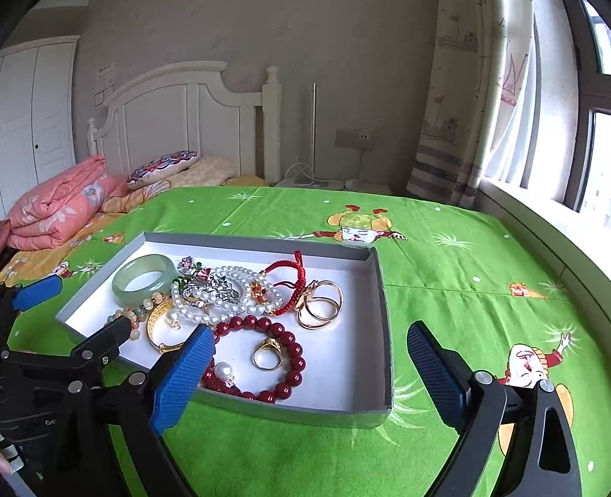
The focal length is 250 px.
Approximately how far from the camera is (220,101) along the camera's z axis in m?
1.039

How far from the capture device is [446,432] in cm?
10.9

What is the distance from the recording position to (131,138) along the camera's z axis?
1205 mm

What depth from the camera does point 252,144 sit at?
3.702 ft

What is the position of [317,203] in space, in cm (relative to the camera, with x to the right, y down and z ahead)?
(2.1, -8.0, 44.5)

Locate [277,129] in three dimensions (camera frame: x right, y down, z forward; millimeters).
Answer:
(-132, -552, 1067)

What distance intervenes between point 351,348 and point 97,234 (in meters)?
0.470

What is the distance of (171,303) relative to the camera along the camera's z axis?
204mm

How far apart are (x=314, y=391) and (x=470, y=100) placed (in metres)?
0.868

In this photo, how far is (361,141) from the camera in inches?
41.75

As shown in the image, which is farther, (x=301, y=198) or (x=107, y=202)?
(x=107, y=202)

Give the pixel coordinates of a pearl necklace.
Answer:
(218, 302)

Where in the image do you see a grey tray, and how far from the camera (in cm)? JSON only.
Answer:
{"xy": [385, 322], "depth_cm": 16.4}

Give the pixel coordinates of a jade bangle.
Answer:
(144, 279)

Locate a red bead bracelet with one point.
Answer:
(277,356)

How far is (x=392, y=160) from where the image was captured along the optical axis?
42.30 inches

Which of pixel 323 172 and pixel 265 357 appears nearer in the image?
pixel 265 357

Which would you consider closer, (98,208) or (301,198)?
(301,198)

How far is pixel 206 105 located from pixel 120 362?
128.6cm

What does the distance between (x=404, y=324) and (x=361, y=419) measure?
107 millimetres

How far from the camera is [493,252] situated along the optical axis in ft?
1.006
